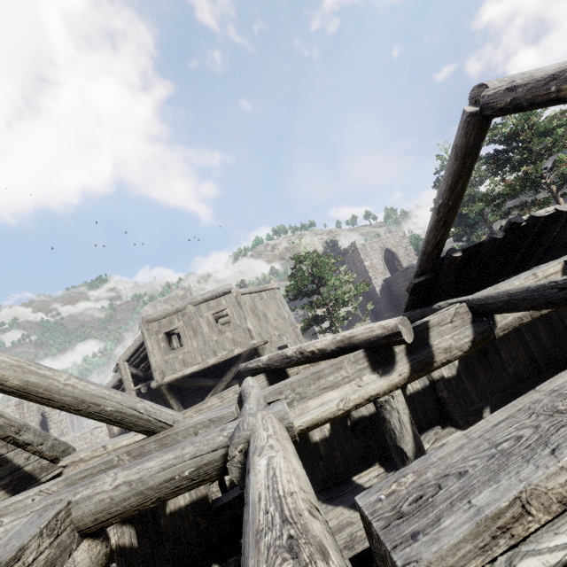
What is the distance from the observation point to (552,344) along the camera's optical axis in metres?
8.26

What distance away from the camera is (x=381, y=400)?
4855mm

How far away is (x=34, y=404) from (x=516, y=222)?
3599 cm

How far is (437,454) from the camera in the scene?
116 centimetres

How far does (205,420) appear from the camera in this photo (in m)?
4.26

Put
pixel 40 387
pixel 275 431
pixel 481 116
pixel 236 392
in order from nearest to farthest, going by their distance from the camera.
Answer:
pixel 275 431 < pixel 40 387 < pixel 481 116 < pixel 236 392

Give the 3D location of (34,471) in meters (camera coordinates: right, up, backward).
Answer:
(-4.73, -3.58, -5.39)

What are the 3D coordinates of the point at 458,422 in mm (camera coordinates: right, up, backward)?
(4530, -3590, -7340)

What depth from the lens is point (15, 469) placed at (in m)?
5.04

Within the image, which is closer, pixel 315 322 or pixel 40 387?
pixel 40 387

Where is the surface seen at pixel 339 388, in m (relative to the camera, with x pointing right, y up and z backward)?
(0.94, -1.76, -4.76)

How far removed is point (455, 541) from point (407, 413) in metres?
4.64

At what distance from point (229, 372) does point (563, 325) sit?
40.5ft

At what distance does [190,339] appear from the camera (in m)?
13.1

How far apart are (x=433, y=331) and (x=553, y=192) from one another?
12946 mm

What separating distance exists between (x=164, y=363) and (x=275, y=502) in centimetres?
1302

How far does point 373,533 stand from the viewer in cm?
93

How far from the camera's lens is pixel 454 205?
5445 mm

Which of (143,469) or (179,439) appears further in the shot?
(179,439)

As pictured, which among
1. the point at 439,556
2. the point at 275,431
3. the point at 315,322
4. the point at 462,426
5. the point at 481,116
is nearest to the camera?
the point at 439,556

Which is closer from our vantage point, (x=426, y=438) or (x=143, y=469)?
(x=143, y=469)

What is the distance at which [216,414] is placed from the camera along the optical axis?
433 cm

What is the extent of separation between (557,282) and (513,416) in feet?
13.0
